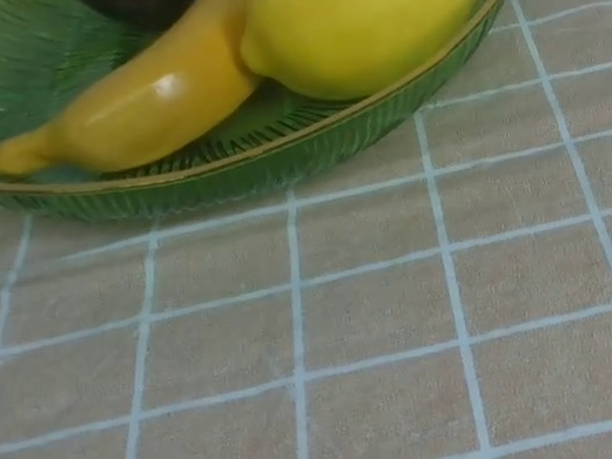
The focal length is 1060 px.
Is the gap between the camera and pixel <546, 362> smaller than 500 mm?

yes

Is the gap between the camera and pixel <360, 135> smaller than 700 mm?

yes

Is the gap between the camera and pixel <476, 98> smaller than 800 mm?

yes

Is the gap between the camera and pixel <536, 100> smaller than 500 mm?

yes

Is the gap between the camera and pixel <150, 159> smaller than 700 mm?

yes

